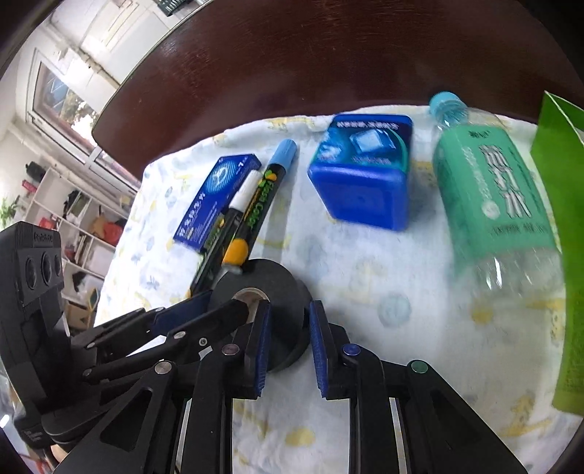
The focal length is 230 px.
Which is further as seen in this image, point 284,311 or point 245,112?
point 245,112

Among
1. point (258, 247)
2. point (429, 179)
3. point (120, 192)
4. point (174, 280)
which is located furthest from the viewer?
point (120, 192)

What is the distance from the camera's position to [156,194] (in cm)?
31.9

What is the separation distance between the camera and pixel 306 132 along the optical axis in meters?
0.191

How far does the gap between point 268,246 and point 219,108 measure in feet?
0.520

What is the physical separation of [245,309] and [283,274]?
0.105 feet

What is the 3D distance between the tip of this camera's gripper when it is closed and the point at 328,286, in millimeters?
28

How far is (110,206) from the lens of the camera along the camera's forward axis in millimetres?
1658

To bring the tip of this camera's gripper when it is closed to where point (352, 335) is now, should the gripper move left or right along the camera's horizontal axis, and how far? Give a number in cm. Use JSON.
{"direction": "right", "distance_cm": 3.4}

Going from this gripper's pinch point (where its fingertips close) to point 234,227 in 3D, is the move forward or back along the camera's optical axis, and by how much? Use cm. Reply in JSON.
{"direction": "forward", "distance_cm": 5.4}

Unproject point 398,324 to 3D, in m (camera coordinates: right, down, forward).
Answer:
(0.060, 0.042, 0.111)

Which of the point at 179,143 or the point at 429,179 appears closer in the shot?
the point at 429,179

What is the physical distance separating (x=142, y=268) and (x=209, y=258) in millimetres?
151

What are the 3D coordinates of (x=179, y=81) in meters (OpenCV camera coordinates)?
(-0.114, -0.173, 0.162)

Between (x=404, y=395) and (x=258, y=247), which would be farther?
(x=258, y=247)

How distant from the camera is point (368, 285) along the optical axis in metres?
0.128

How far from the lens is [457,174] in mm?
83

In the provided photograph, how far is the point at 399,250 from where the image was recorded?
0.127 m

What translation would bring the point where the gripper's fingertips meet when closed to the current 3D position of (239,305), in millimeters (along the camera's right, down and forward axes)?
(-32, -3, 2)

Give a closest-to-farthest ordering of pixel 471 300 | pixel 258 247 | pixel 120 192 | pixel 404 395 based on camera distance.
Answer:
1. pixel 404 395
2. pixel 471 300
3. pixel 258 247
4. pixel 120 192

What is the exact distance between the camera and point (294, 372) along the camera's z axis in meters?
0.124

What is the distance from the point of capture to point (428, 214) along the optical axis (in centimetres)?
12.7

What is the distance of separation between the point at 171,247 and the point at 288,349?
0.189m

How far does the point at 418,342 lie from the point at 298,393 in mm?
77

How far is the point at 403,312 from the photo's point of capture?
0.370 ft

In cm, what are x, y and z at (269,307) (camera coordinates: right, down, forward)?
(-1.1, 3.1, 11.5)

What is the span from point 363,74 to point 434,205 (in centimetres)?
11.4
